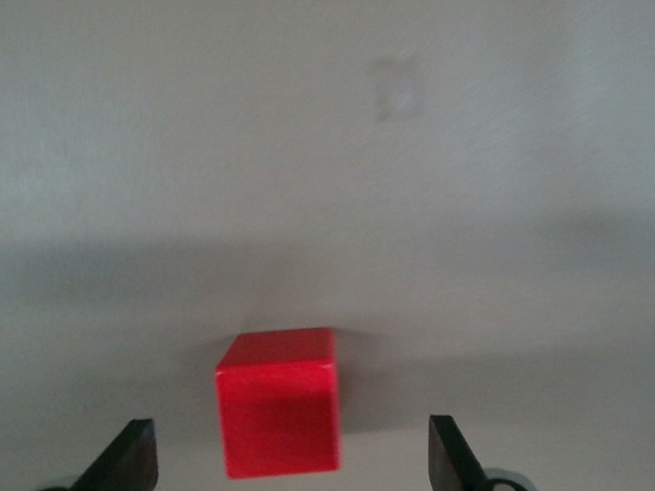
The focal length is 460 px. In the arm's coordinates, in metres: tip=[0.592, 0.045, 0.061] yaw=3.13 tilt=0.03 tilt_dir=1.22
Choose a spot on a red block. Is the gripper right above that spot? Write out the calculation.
Red block: at (276, 377)
Spot straight below the gripper: (299, 399)
Gap right in the image: about -0.008 m
Gap up in the image: about 0.009 m
Image right, in the arm's axes = (cos(yaw), sin(yaw)) = (cos(3.13), sin(3.13)) = (-1.000, 0.012)
Image up, in the arm's axes = (-sin(yaw), cos(yaw)) = (-0.012, -1.000)
Move = gap right * image right + gap up * image up = -0.008 * (-1.000, 0.012) + 0.009 * (-0.012, -1.000) = (0.008, -0.009) m
Goal = tip + move = (0.592, 0.045) + (0.008, -0.009) = (0.600, 0.036) m
Distance to move = sqrt(0.008^2 + (-0.009)^2) = 0.012 m
Lined up (within 0.02 m)? 0.012 < 0.02, so yes
